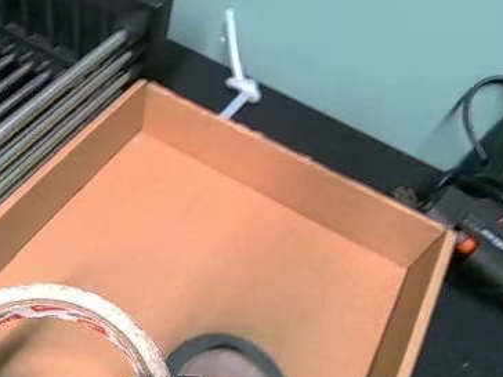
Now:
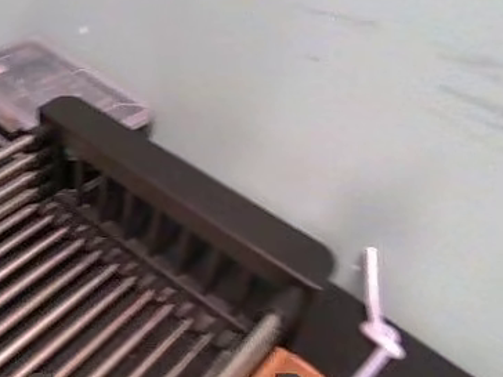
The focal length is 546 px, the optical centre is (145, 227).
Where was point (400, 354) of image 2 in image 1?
[256, 95]
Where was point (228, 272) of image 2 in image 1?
[93, 31]
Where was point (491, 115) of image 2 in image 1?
out of view
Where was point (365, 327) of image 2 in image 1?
[229, 80]
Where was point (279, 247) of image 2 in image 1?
out of view
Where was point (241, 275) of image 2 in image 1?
[102, 25]
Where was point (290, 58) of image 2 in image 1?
out of view
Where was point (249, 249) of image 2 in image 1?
out of view
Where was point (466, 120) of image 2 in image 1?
out of view
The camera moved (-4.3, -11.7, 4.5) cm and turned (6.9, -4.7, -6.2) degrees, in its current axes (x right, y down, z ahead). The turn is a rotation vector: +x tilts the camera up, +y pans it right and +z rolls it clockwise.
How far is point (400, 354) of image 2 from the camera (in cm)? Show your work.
Same point in image 1: (256, 95)
Lens distortion: small
Corrected for the turn = (256, 95) rotated by (-6.9, 4.7, 6.2) degrees = (311, 176)
Parallax in y = 176 − 354 = -178 px
Pixels from centre = 176 − 227 = -51 px
Depth = (focal length × move down − pixels from centre × move ahead) ÷ parallax = (546 × (-11.7) − (-51) × 4.5) ÷ (-178) = (-6388.2 − (-229.5)) ÷ (-178) = -6158.7 ÷ (-178) = 34.6 cm
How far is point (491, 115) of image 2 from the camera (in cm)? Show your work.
Same point in image 1: out of view, so can't triangulate
Depth by eye ≈ 27.7 cm
